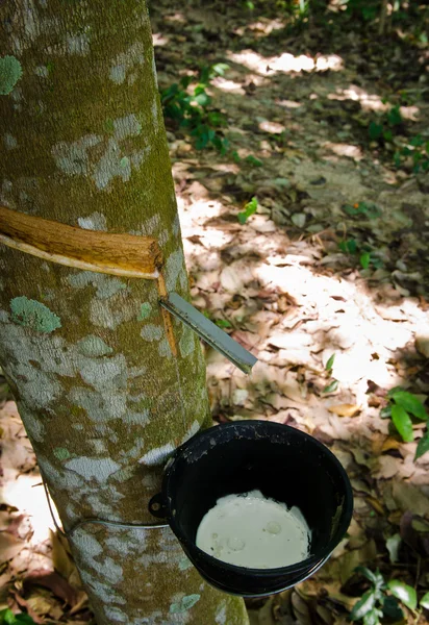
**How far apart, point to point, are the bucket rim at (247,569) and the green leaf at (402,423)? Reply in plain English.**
About 479 millimeters apart.

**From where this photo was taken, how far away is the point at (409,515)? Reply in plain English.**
1016 millimeters from the camera.

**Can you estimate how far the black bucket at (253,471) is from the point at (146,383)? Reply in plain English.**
I'd say 151 millimeters.

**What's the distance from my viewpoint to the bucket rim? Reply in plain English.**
Its depth is about 648 millimeters.

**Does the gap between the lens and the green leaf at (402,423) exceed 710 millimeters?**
Yes.

